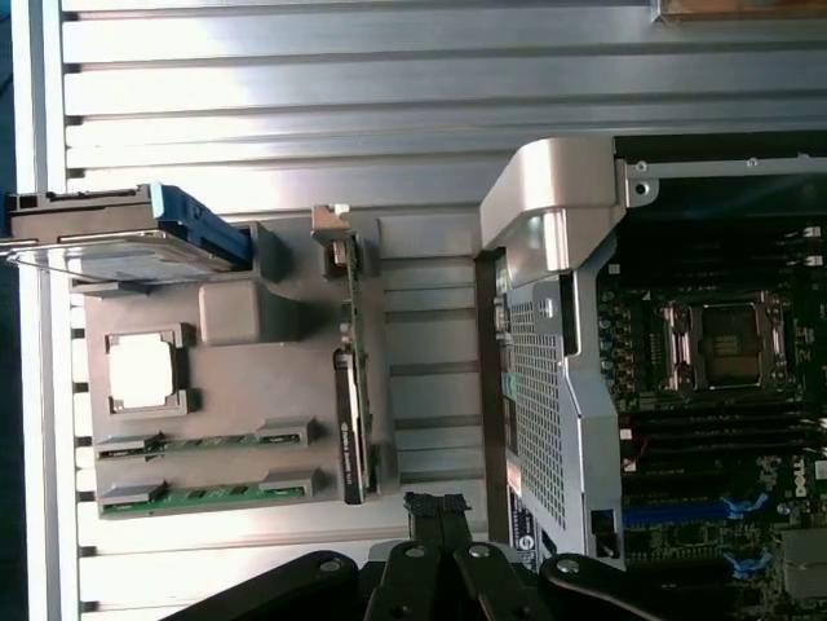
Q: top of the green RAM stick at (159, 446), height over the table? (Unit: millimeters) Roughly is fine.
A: 30
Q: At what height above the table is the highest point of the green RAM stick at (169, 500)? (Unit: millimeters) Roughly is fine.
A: 25
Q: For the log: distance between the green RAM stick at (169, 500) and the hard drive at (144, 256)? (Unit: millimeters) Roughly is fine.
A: 181
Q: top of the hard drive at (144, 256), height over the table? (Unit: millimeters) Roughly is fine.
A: 150
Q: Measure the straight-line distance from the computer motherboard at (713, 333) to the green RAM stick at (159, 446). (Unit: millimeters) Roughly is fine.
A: 404
